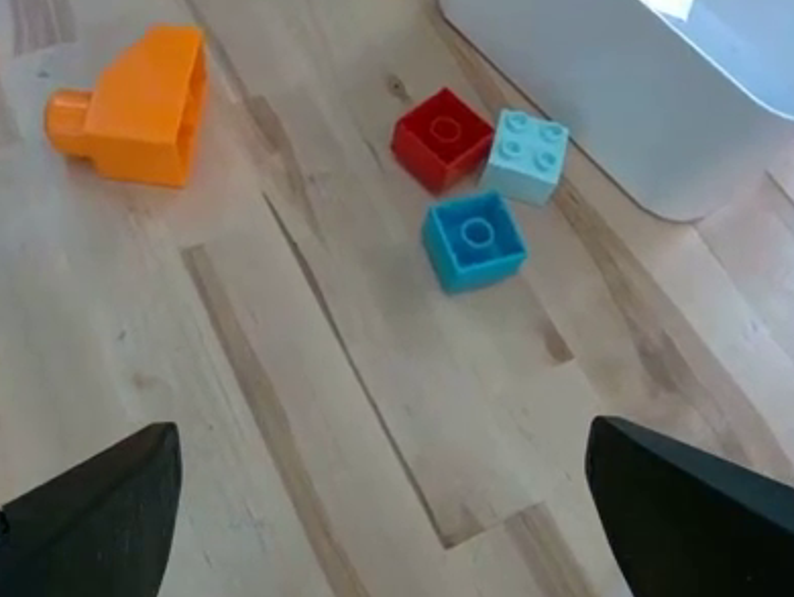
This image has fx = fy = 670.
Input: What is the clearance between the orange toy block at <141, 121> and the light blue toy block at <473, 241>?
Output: 10.1 cm
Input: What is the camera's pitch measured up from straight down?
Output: 27°
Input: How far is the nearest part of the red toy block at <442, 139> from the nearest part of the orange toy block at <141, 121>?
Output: 8.3 cm
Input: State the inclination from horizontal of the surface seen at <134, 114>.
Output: 0°
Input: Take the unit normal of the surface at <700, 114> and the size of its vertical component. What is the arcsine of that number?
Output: 6°
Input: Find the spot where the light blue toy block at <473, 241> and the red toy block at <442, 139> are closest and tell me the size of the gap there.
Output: 1.3 cm
